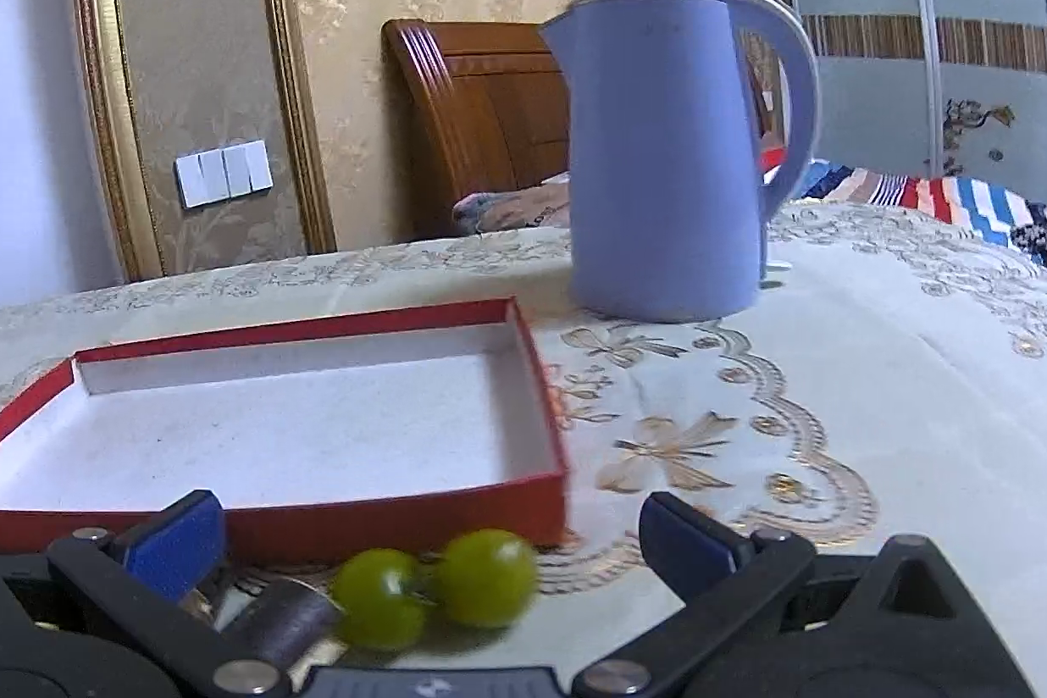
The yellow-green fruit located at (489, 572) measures 0.032 meters across.
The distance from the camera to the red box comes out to 0.320 meters.
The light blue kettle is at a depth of 0.392 meters.
